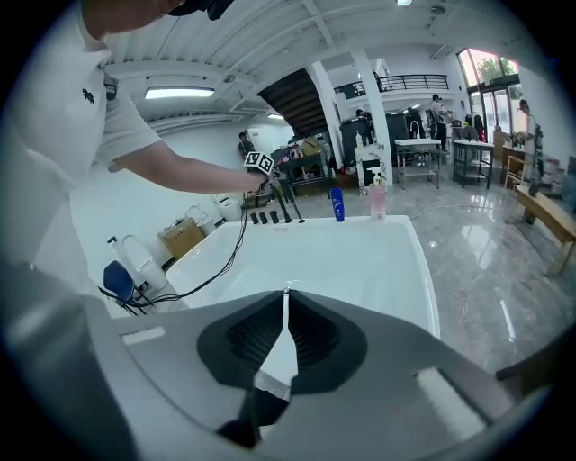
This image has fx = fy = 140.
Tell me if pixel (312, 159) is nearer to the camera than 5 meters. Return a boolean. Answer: true
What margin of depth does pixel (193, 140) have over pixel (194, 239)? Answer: roughly 0.49 meters
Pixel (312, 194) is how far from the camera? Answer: roughly 3.02 meters
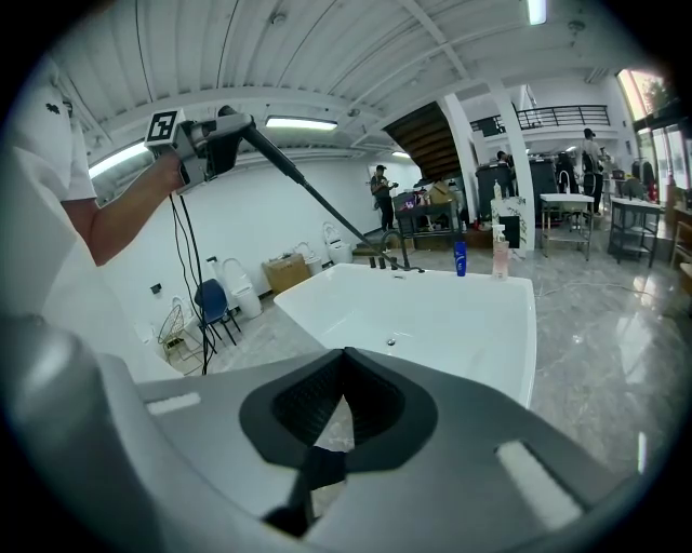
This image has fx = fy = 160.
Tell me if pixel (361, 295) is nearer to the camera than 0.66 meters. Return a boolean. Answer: false
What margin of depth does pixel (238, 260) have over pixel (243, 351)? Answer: roughly 1.13 meters
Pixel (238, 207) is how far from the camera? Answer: roughly 2.61 meters
